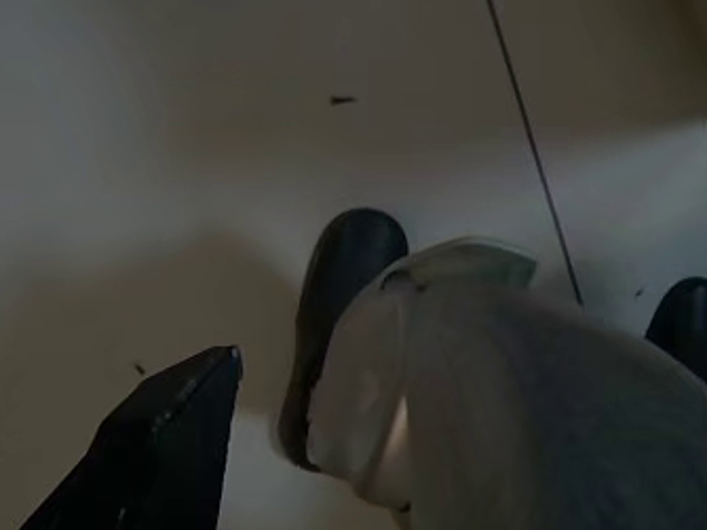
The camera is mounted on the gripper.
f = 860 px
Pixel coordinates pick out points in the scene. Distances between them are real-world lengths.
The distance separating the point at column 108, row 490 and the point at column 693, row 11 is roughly 640 mm.
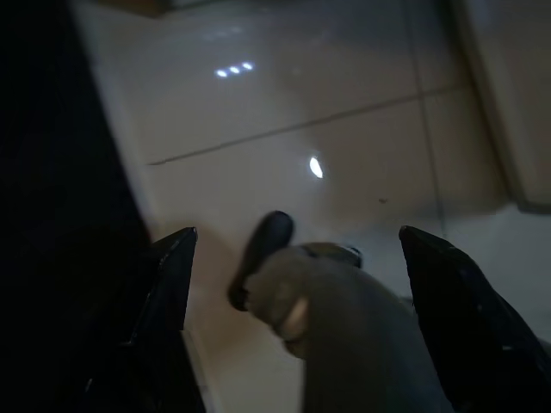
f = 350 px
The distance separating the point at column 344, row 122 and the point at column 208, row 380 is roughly 558 mm.
